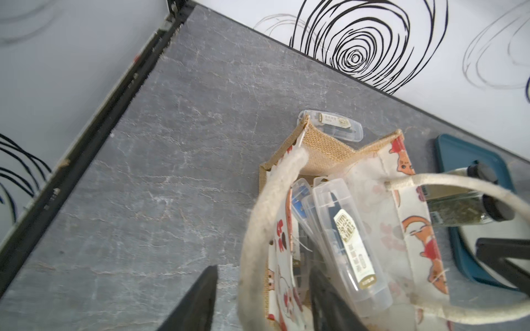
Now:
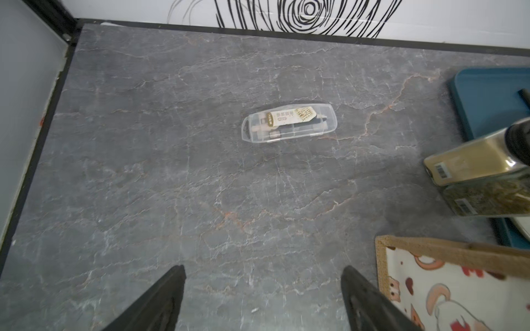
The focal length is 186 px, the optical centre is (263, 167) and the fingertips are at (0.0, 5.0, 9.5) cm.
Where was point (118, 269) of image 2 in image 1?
[190, 182]
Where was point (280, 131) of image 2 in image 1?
[324, 128]
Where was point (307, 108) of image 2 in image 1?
[345, 119]
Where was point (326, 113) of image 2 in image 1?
[356, 128]
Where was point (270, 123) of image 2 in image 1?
[320, 119]
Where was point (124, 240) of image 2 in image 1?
[199, 163]
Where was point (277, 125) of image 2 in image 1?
[324, 123]
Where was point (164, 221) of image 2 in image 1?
[231, 160]
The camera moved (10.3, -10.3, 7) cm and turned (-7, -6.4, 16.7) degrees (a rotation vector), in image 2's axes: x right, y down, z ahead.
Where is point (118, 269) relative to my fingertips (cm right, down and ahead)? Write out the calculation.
Match in image 1: (190, 182)
Lens distortion: small
Without the rotation = (190, 182) rotated by (7, 6.4, -16.7) degrees = (217, 176)
Shift in x = 217 − 118 = 99 px
Pixels from centre = 217 − 263 = -46 px
Depth = (focal length × move right − pixels from centre × move ahead) / shift = (186 × 10.3 − (-46) × 7) / 99 = (1915.8 − (-322)) / 99 = 2237.8 / 99 = 22.6 cm
Right of the camera ≈ -17.7 cm
Down from the camera ≈ 11.7 cm
Offset = (right, down, depth) − fingertips = (-17.7, 11.7, 22.6) − (0.0, 5.0, 9.5) = (-17.7, 6.7, 13.1) cm
Between the fingers? no
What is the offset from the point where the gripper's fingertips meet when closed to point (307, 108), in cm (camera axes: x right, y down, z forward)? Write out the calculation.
Match in image 1: (345, 119)
Lens distortion: small
Without the rotation = (345, 119) rotated by (7, 6.4, -16.7) degrees = (353, 63)
Shift in x = 353 − 307 = 46 px
Pixels from centre = 353 − 263 = 90 px
Depth = (focal length × move right − pixels from centre × move ahead) / shift = (186 × 10.3 − 90 × 7) / 46 = (1915.8 − 630) / 46 = 1285.8 / 46 = 28.0 cm
Right of the camera ≈ 6.6 cm
Down from the camera ≈ -8.3 cm
Offset = (right, down, depth) − fingertips = (6.6, -8.3, 28.0) − (0.0, 5.0, 9.5) = (6.6, -13.3, 18.5) cm
Between the fingers? no
